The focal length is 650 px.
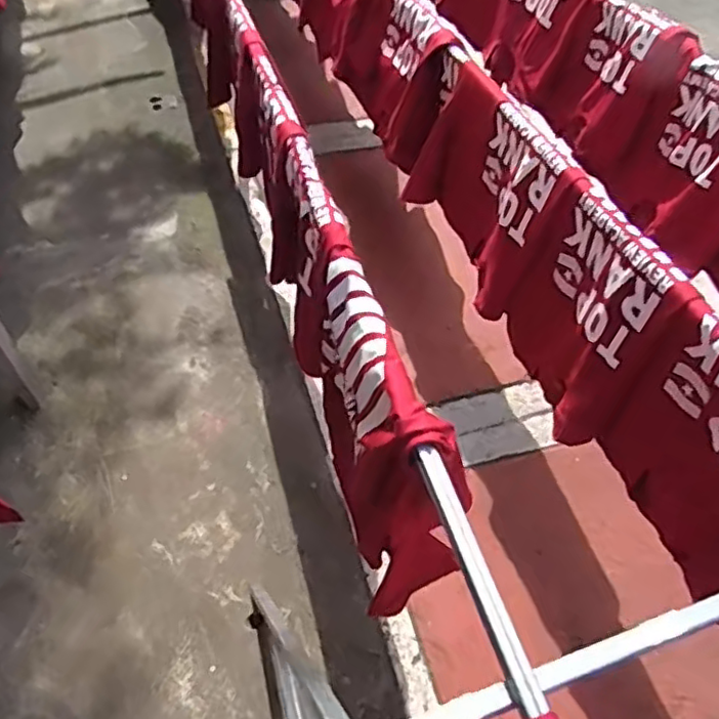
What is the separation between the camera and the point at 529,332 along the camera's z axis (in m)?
1.21

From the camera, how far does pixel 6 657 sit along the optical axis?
117.5cm

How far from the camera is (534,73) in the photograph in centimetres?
175.0

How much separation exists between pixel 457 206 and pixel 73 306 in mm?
1000

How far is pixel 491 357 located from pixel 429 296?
0.954 ft

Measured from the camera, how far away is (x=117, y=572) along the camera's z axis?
1.27m

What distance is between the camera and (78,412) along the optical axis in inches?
58.82

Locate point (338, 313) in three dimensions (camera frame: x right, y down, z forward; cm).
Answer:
(-2.8, -6.0, 86.3)

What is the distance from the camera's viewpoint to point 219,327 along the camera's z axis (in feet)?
5.40

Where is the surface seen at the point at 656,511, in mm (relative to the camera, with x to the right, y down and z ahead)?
(454, 233, 1002)

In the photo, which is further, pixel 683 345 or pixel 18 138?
pixel 18 138

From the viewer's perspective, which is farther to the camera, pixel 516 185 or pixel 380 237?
pixel 380 237

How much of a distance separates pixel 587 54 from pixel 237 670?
1.58m

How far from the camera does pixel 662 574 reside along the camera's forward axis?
129.6 cm

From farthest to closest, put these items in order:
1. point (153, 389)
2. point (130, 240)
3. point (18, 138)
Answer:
point (18, 138)
point (130, 240)
point (153, 389)

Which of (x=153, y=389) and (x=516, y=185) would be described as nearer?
(x=516, y=185)

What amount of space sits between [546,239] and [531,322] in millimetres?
157

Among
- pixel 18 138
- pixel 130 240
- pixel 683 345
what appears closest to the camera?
pixel 683 345

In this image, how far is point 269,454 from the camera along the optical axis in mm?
1427

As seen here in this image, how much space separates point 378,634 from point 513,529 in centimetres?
39.4

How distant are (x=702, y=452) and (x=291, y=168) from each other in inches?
28.41

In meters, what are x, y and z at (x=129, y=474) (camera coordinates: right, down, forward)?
(-0.493, 0.247, 1.401)

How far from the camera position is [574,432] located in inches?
43.91
